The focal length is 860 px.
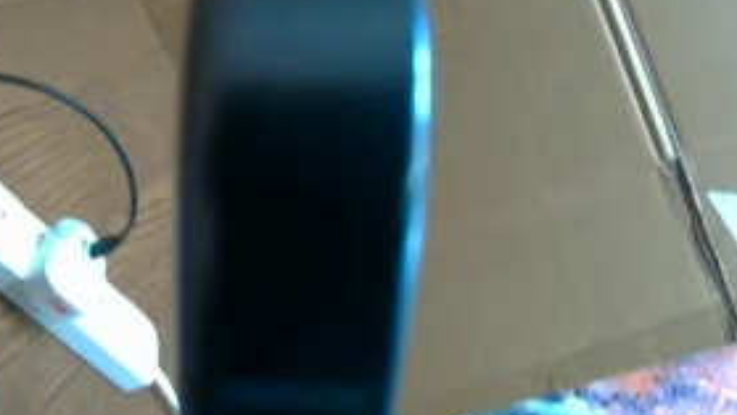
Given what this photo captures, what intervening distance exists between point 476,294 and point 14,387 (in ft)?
2.007

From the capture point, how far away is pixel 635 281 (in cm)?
100.9

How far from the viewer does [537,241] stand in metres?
1.009

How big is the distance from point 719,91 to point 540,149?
0.177 metres

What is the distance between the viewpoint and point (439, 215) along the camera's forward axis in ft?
3.325

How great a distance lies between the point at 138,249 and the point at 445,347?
0.449 metres

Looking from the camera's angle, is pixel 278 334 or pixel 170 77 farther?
pixel 170 77

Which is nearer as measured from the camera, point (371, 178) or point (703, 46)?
point (371, 178)

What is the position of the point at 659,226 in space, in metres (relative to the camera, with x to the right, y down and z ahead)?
(0.305, 0.023, 0.990)

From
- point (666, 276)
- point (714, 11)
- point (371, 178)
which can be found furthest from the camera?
point (666, 276)

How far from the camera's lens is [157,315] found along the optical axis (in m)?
0.736

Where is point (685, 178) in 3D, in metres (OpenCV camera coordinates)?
(0.324, -0.027, 0.974)

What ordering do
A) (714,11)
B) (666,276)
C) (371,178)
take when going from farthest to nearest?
(666,276), (714,11), (371,178)

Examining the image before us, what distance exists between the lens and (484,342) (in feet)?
3.448

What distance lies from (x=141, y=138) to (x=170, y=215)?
0.082m

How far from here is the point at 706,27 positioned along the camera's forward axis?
3.061ft

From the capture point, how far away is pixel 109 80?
2.692ft

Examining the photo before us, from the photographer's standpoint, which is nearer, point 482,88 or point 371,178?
point 371,178

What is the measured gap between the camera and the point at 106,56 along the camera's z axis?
83.4 cm

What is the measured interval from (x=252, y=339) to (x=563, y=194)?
97.0 cm

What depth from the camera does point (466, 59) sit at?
3.163ft

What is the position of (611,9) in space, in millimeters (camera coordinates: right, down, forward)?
(236, -195, 937)

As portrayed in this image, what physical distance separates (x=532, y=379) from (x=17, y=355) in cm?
67.3
